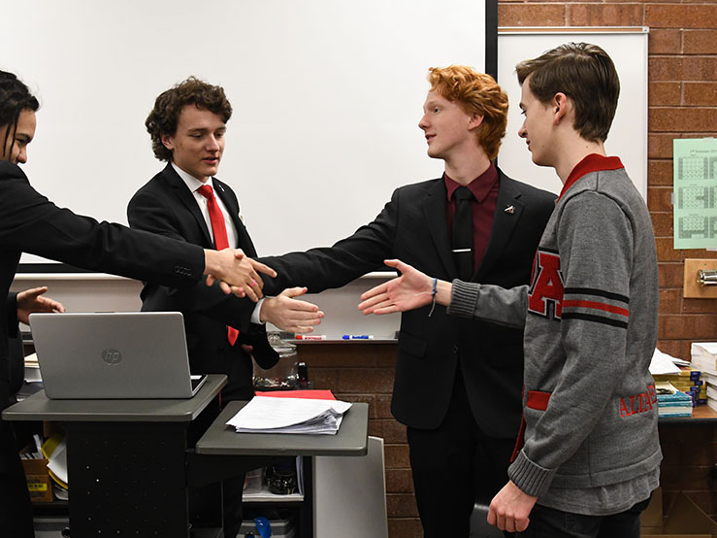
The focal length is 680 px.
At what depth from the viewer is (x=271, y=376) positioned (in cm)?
287

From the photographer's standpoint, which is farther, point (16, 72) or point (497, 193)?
point (16, 72)

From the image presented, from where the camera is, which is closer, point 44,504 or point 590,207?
point 590,207

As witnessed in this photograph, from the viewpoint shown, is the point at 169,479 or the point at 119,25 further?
the point at 119,25

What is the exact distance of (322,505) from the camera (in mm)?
2586

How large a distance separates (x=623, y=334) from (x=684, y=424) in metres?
1.51

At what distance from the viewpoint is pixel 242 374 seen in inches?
81.9

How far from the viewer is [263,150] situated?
9.44ft

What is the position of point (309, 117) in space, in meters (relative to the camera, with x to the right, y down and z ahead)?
(-0.20, -0.64, 2.87)

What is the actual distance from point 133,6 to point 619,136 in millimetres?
2117

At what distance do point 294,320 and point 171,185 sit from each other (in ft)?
1.85

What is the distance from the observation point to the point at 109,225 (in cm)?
167

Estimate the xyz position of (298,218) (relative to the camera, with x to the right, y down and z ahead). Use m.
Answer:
(-0.26, -0.21, 2.90)

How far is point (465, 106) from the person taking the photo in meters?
1.98

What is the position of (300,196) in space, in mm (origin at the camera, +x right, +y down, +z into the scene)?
(-248, -307, 2892)

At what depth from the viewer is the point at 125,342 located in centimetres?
136

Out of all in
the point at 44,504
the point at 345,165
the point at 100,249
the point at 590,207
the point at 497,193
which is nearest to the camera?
the point at 590,207

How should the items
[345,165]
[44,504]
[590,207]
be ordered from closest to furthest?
[590,207] < [44,504] < [345,165]

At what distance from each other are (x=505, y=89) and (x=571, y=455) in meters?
1.97

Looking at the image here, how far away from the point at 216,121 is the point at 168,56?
911 mm

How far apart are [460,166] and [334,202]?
39.1 inches

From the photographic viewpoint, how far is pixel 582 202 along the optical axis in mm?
1253

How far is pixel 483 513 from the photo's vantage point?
79.7 inches
